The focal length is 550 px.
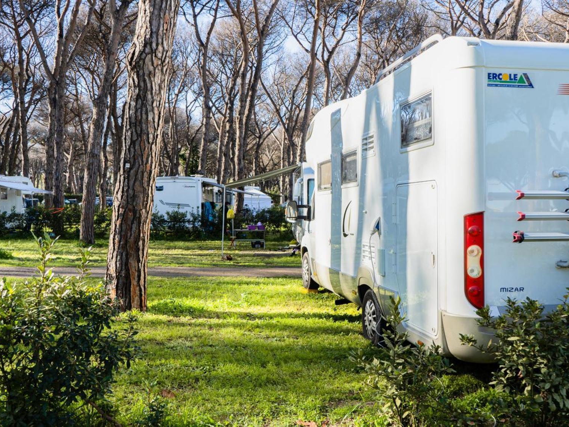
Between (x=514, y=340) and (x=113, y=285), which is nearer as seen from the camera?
(x=514, y=340)

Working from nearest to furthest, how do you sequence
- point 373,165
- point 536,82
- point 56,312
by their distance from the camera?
1. point 56,312
2. point 536,82
3. point 373,165

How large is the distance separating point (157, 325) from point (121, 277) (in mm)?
812

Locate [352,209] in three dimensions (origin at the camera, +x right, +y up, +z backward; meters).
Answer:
(0.78, 0.05, -6.30)

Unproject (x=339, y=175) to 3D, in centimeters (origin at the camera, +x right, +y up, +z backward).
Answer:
(68, 47, -688)

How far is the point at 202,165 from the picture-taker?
2631 centimetres

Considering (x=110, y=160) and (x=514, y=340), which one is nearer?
(x=514, y=340)

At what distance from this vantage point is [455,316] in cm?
390

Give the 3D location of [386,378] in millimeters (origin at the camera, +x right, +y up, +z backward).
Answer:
(609, -987, -3295)

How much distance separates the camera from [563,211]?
3.92m

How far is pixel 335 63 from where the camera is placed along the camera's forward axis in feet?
99.4

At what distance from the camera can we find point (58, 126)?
21.7m

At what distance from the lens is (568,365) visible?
10.4ft

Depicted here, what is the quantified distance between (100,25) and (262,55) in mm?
6227

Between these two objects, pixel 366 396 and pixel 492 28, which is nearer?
pixel 366 396

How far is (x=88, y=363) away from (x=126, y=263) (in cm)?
388

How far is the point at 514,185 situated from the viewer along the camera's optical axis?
389cm

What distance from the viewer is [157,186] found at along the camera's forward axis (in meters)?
22.6

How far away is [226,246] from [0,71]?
60.0 feet

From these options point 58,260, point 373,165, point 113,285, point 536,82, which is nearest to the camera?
point 536,82

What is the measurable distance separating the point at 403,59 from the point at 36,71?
29.4 metres

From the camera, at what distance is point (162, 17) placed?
21.7 ft

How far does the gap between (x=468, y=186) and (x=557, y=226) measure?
2.36 ft
